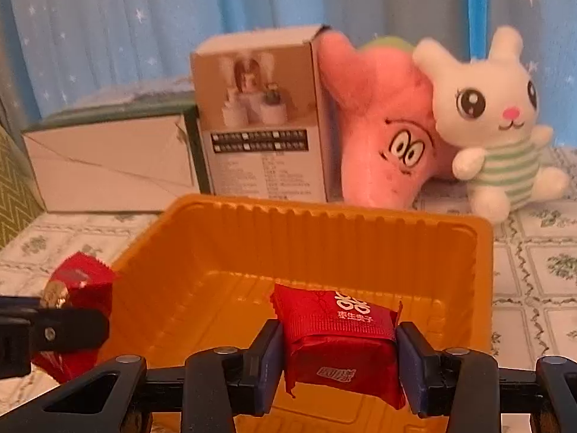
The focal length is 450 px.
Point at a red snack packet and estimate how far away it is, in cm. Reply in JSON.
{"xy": [339, 338], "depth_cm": 12.8}
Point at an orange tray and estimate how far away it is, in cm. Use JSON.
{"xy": [194, 282], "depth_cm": 38.0}
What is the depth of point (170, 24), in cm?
75.8
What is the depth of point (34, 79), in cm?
102.1
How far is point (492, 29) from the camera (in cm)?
53.5
